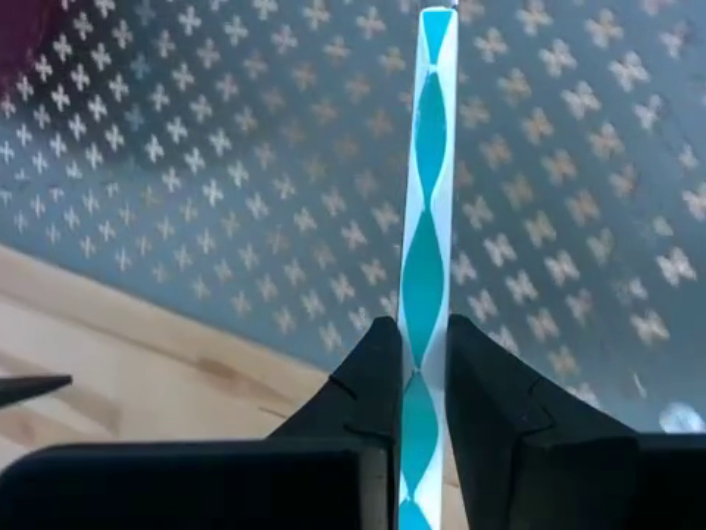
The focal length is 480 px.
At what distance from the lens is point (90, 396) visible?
1.334 feet

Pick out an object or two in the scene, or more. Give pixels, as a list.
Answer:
- slim teal-and-white stick (427,192)

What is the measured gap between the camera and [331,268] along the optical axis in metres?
0.15

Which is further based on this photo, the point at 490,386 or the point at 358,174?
the point at 358,174

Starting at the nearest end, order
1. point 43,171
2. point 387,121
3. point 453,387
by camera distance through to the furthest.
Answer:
point 453,387 < point 387,121 < point 43,171

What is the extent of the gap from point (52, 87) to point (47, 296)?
0.924 feet

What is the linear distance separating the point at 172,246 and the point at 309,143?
6.4cm

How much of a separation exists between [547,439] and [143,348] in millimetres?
369

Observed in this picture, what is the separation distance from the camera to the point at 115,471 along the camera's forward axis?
36 millimetres

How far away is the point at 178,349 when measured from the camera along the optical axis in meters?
0.36

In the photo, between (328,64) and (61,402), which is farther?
(61,402)

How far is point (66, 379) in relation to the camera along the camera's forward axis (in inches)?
12.20

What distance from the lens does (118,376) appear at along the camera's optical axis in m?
0.39

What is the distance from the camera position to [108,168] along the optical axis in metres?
0.17

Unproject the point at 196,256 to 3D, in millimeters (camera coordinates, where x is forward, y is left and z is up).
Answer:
(167, 53, 3)

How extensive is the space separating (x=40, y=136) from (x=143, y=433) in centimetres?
28.2

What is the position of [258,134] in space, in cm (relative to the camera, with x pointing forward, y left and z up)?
(15.0, 2.9, 4.0)

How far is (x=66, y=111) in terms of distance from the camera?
0.575 ft
